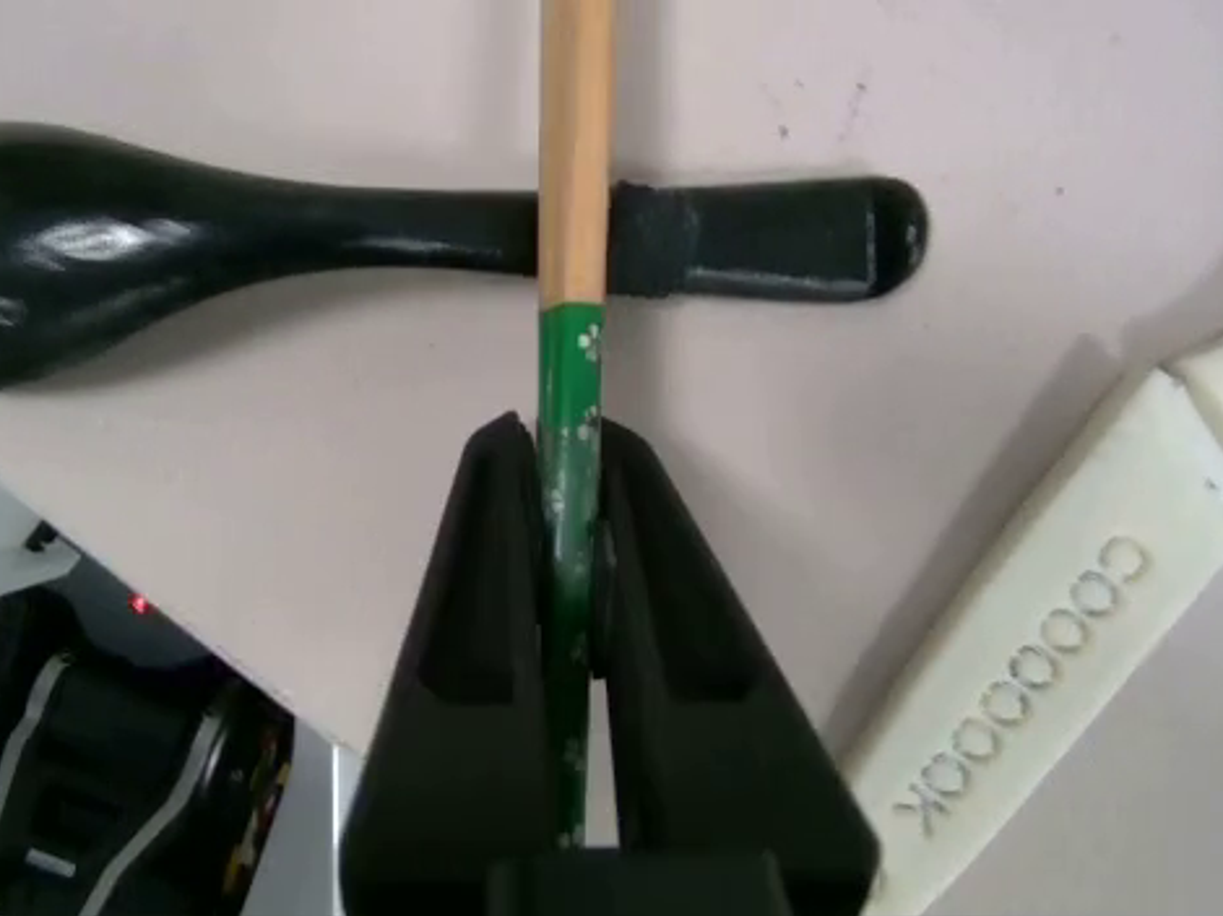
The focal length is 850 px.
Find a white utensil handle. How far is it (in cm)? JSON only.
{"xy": [1047, 703], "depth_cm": 13.4}
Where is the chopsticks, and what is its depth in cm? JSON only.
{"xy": [576, 157], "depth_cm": 10.8}
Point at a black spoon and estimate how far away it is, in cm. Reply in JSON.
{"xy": [191, 222], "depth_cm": 11.4}
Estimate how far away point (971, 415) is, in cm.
14.2
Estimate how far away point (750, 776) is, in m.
0.07
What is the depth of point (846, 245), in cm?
13.0
